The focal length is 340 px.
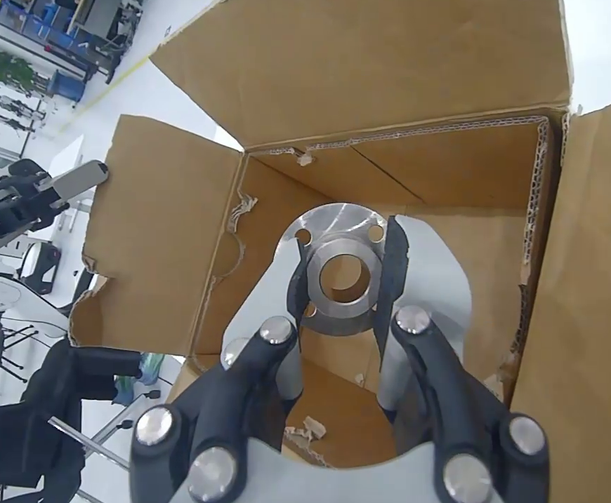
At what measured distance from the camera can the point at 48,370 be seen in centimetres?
160.1

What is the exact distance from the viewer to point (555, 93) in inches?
5.67

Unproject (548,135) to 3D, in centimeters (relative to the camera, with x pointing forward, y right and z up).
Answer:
(15.6, 12.4, 6.0)

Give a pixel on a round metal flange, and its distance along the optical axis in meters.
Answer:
(336, 224), 0.129 meters

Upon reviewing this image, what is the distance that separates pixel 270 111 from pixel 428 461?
0.910 ft

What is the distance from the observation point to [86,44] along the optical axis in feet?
14.51

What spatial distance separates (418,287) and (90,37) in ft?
18.90

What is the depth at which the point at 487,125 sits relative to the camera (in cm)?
17.8

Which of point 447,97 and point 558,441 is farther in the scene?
point 447,97

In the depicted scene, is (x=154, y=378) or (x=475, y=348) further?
(x=154, y=378)

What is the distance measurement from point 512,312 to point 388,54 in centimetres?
24.4

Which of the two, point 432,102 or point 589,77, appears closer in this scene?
point 432,102

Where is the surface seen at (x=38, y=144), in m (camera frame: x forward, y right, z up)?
(6.096, -4.598, 1.827)

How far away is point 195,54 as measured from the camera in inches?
10.23

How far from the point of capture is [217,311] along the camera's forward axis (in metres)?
0.37

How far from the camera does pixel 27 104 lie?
5.62m

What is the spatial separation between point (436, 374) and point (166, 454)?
56mm

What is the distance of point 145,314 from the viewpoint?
34.3 cm
